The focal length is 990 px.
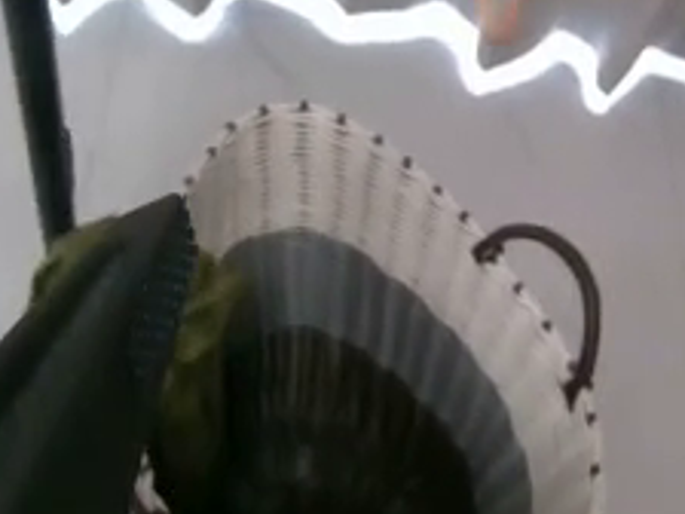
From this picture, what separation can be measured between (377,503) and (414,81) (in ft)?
2.03

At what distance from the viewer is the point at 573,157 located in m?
1.41

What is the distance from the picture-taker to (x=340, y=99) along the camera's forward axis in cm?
140.0

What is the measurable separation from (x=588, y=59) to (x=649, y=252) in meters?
0.31

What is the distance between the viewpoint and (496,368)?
831 millimetres

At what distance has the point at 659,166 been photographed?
1.43 m

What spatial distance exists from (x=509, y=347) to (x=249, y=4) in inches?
32.13

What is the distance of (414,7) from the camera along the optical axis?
1438 mm

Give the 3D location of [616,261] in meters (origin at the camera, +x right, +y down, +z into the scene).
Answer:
(0.377, 0.007, 1.331)

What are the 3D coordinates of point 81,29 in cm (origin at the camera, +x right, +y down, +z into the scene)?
(-34.5, -30.6, 139.1)

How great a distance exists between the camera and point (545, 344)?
2.425 ft

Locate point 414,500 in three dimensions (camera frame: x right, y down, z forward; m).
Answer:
(0.081, 0.268, 1.093)

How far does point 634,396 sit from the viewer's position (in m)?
1.24

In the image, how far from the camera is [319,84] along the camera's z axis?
140.6 cm

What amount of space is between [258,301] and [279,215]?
0.12 m

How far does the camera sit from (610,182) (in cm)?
139.7
